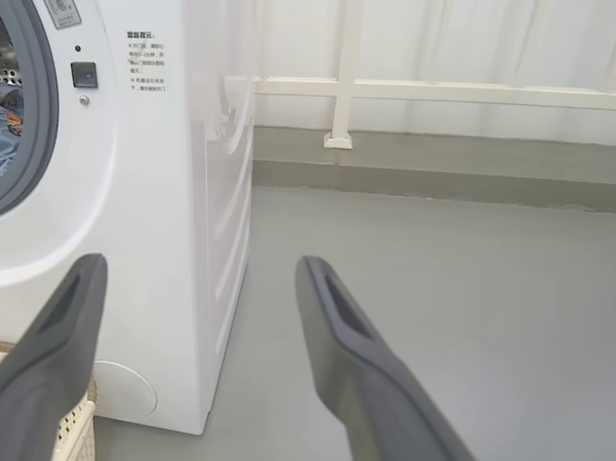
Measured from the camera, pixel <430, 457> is 70mm away.
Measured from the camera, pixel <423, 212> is 1300mm away.
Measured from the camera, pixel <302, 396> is 724mm away.
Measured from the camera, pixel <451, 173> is 1322mm away.
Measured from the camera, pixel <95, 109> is 404mm away.
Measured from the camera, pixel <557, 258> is 1153mm away.
